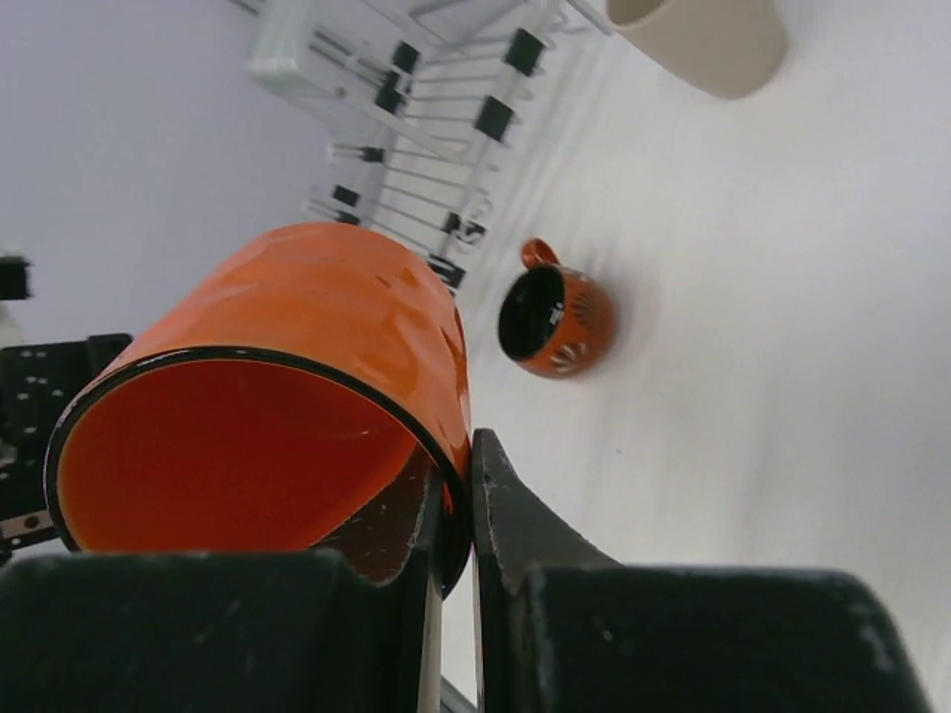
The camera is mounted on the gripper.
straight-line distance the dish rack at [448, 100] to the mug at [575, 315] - 49.0 cm
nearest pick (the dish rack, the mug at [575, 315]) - The mug
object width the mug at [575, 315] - 8.8 cm
